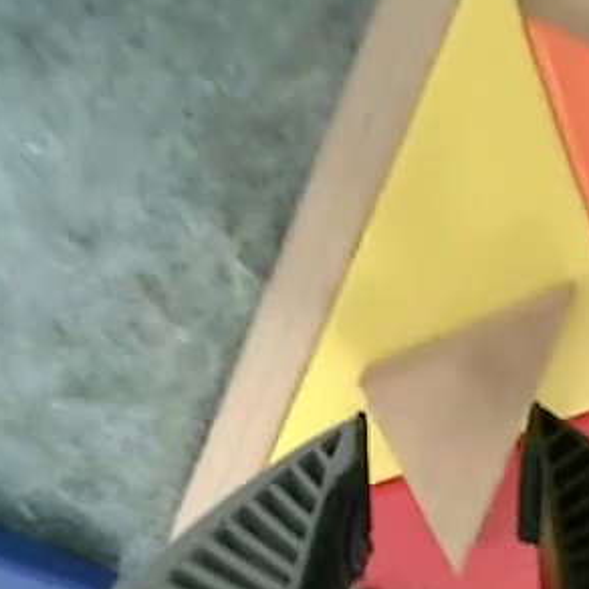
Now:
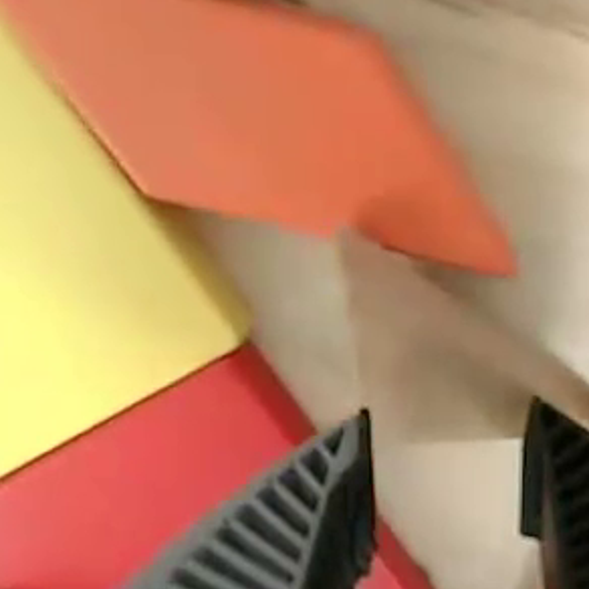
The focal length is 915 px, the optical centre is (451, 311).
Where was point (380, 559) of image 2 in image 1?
out of view
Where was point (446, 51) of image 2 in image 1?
out of view
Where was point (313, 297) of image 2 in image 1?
out of view
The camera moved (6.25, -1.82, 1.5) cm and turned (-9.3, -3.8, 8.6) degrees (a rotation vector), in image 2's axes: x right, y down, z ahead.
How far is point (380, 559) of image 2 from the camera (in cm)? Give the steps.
Same point in image 1: out of view, so can't triangulate
Depth by eye ≈ 12.9 cm
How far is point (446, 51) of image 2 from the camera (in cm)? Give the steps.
Same point in image 1: out of view, so can't triangulate
Depth by eye ≈ 10.5 cm
